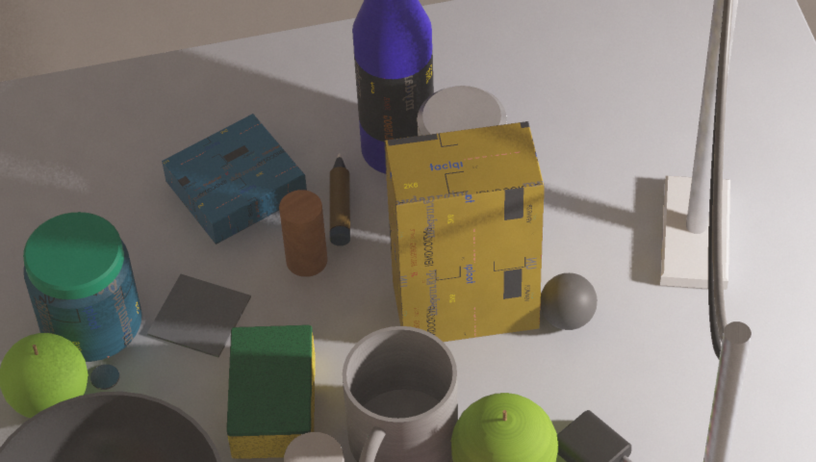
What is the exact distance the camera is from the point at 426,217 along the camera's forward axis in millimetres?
1425

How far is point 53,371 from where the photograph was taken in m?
1.478

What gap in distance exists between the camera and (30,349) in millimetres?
1486

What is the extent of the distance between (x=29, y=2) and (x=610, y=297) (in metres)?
1.688

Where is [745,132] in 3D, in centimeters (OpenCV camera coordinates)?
(27.2, -7.9, 166.5)

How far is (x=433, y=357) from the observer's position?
1.472m

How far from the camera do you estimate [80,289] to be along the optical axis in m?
1.475

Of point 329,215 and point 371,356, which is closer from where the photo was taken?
point 371,356

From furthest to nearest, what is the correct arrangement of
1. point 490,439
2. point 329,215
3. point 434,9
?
1. point 434,9
2. point 329,215
3. point 490,439

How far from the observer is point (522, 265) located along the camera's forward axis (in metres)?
1.486

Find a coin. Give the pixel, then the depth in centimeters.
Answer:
(105, 376), 153.7 centimeters

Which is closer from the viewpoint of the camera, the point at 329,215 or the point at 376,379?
the point at 376,379

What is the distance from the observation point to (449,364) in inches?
57.05

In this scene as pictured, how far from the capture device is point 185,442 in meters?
1.456

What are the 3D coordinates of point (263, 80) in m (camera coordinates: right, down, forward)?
(-0.120, -0.125, 1.715)

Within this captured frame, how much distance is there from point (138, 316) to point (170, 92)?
0.239 metres

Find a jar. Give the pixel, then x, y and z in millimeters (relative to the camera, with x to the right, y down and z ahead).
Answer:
(83, 284), at (-232, 38, 1475)

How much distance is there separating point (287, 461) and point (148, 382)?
149mm

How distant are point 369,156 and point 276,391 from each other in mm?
247
